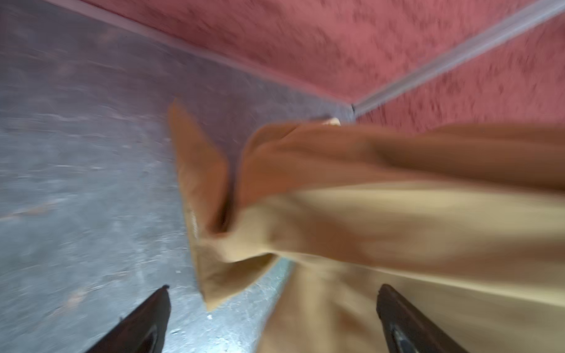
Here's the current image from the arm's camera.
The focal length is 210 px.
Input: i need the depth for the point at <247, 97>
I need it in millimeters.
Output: 448 mm
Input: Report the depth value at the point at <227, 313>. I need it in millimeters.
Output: 323 mm
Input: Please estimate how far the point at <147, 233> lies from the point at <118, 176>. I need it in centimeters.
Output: 8.2 cm
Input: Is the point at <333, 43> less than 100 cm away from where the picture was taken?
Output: Yes
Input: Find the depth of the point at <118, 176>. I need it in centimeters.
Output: 27.0 cm
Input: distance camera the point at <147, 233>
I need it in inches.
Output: 10.9 in
